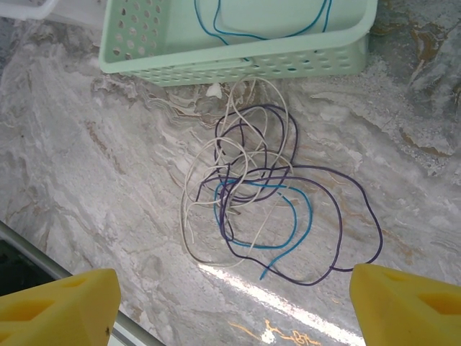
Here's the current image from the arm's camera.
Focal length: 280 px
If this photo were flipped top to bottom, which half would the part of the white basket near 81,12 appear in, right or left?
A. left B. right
A
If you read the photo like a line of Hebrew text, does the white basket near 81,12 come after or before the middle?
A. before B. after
B
